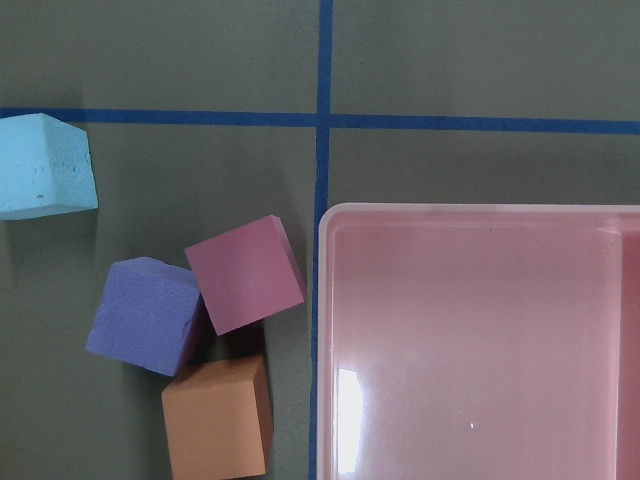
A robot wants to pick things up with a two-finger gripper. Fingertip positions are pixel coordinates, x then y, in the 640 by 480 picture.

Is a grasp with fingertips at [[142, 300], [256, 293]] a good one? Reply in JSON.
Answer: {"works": false, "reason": "too_narrow"}

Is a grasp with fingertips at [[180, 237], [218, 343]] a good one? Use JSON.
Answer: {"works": true}

